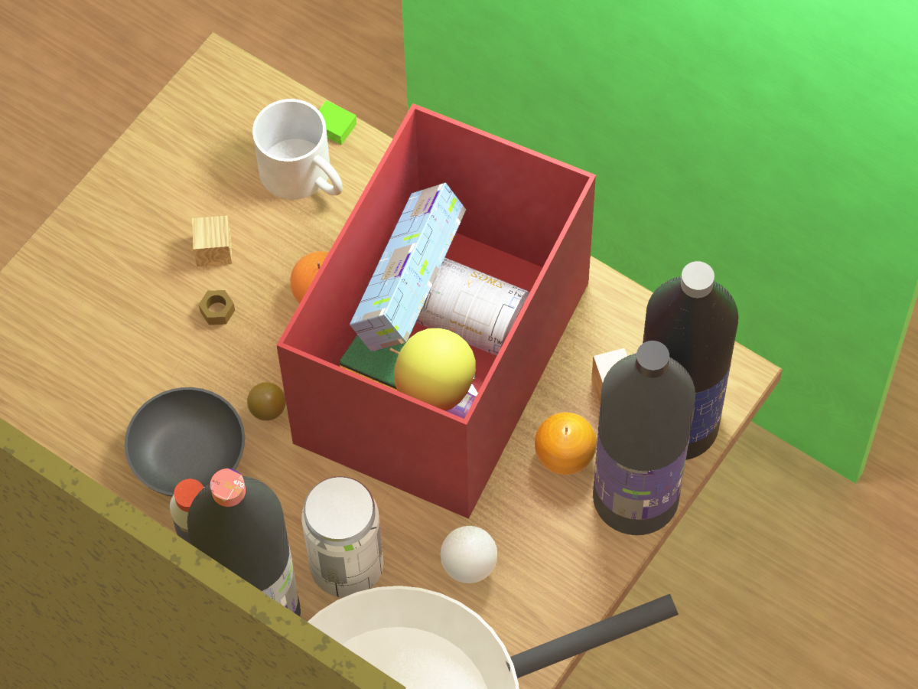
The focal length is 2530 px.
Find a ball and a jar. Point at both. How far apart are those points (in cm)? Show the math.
Ball: pixel (266, 401), depth ≈ 258.7 cm
Jar: pixel (343, 536), depth ≈ 240.3 cm
Gap in the image plane ≈ 15.1 cm
Depth gap = 258.7 - 240.3 = 18.4 cm
Straight-line distance = √(gap in the image plane² + depth gap²) = √(15.1² + 18.4²) = 23.8 cm
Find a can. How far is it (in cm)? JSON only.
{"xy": [472, 305], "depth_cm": 259.4}
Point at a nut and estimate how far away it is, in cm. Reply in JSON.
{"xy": [216, 298], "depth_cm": 267.6}
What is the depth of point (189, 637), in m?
2.099
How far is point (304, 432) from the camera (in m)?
2.565
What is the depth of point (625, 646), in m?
3.487
